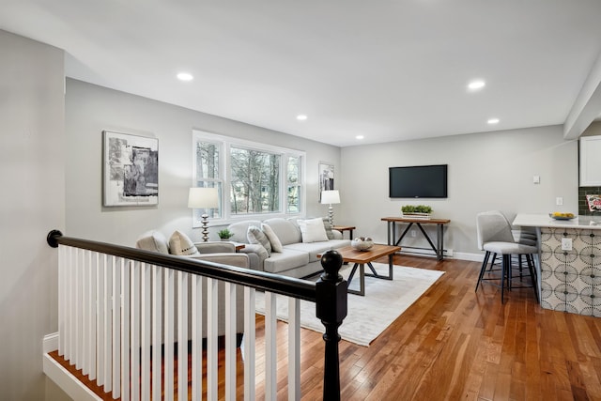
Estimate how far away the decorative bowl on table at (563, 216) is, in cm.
387.6
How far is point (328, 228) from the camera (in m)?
5.662
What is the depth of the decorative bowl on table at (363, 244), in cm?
430.1
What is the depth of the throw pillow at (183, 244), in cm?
266.9
